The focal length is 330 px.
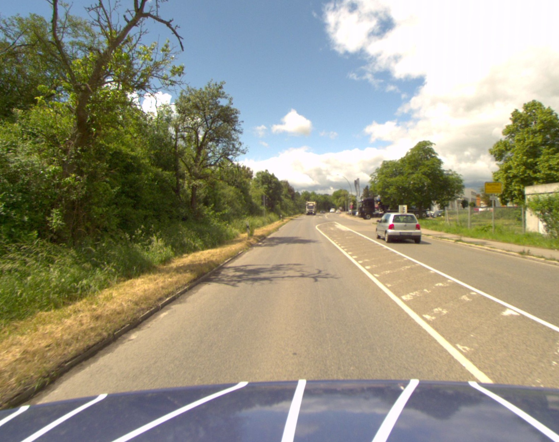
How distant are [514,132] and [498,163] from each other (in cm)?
439

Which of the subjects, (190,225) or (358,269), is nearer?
(358,269)

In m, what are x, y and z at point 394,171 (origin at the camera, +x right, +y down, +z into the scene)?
(15.77, -6.75, 43.66)

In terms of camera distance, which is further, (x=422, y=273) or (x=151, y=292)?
(x=422, y=273)

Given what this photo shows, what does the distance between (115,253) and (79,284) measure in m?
2.65

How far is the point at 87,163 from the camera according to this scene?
903cm

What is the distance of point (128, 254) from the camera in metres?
9.98

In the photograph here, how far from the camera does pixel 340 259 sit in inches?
430

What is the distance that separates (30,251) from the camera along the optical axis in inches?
286

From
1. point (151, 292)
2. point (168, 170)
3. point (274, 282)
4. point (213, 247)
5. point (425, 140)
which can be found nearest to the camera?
point (151, 292)

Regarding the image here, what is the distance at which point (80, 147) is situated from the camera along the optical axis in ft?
28.7

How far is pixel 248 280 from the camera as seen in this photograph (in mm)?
8417

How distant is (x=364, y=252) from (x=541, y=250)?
7335 mm

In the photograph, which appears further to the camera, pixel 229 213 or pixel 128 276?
pixel 229 213

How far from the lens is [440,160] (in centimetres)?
4088

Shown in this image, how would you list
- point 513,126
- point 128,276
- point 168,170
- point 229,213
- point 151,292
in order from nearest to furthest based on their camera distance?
point 151,292 → point 128,276 → point 168,170 → point 229,213 → point 513,126

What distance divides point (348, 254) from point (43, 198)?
9.36 metres

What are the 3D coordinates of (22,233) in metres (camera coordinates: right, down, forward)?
(-5.58, 0.28, 7.72)

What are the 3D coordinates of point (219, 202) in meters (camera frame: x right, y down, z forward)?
(-4.70, -1.55, 27.40)

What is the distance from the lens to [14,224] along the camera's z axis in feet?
24.8

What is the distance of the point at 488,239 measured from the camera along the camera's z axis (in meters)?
16.7

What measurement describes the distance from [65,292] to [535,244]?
16273mm

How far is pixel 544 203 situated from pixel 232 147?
51.9ft
